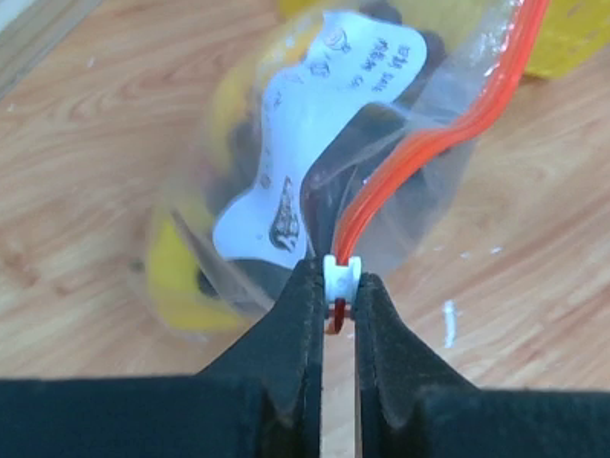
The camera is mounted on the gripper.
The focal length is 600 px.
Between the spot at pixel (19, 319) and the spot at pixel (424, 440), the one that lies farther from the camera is the spot at pixel (19, 319).
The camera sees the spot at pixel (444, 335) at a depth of 416 millimeters.
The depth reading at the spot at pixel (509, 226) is 455 millimeters.
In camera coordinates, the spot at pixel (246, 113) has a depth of 249 millimeters.
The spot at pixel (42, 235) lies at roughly 396 millimeters from the camera.
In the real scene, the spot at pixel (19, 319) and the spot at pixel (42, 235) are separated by 55 millimeters, point to point.
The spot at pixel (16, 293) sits 381 millimeters from the camera.
